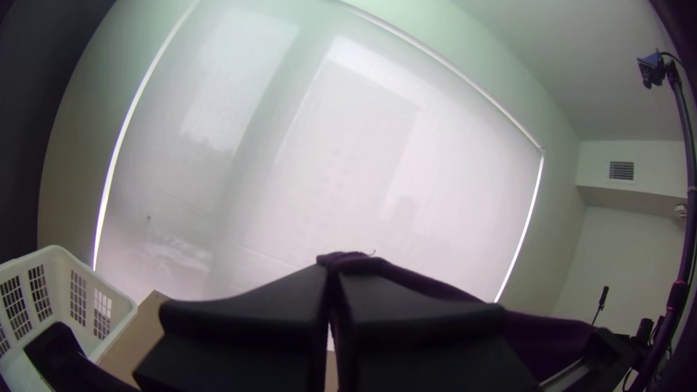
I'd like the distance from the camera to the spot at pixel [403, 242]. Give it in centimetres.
90.9
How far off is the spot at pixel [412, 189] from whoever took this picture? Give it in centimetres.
89.9
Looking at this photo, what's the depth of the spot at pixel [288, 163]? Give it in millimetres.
808
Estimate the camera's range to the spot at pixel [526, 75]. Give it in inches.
39.1
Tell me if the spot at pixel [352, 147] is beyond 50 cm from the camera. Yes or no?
Yes
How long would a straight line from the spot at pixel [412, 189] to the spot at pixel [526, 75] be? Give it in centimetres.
110.1
